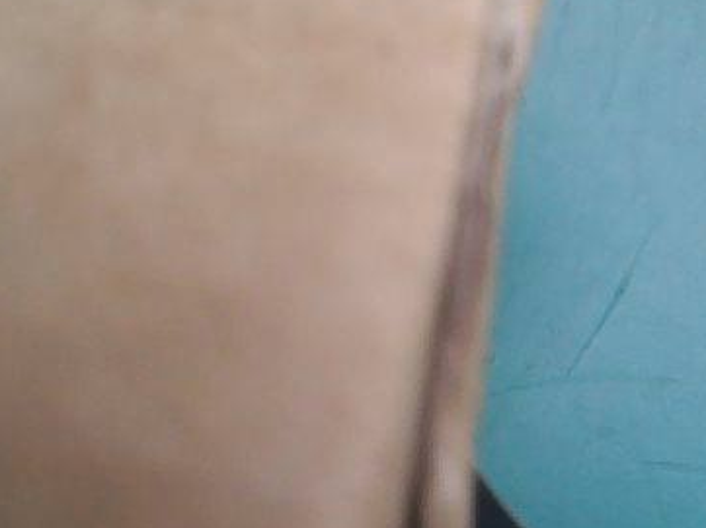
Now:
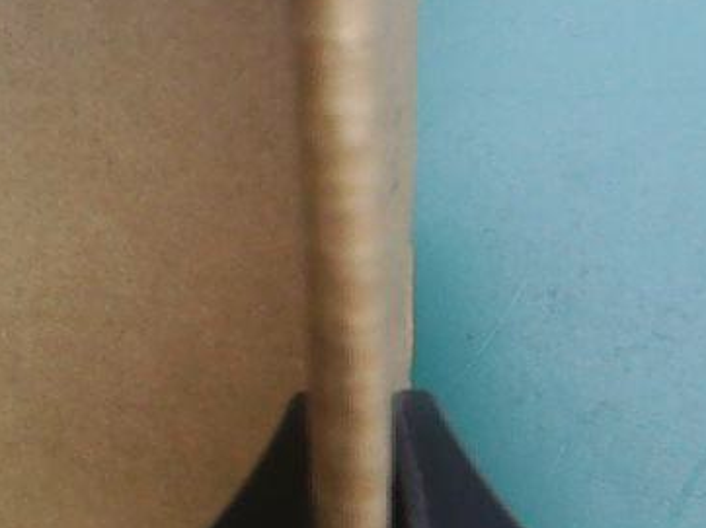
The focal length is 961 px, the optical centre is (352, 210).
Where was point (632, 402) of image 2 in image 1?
out of view
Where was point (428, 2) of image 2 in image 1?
out of view
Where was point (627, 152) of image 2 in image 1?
out of view
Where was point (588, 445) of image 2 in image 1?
[687, 8]
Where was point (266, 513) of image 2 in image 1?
on the gripper
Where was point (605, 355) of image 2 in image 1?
out of view
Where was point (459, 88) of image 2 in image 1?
out of view
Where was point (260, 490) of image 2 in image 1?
on the gripper
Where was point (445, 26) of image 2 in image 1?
out of view
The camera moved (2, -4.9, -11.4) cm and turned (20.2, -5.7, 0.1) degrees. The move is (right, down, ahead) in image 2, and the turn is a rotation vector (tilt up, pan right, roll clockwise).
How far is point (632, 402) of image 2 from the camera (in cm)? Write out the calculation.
Match in image 1: out of view, so can't triangulate
Depth ~ 33.7 cm
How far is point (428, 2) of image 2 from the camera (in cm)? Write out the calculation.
Match in image 1: out of view, so can't triangulate
Depth ~ 38.1 cm
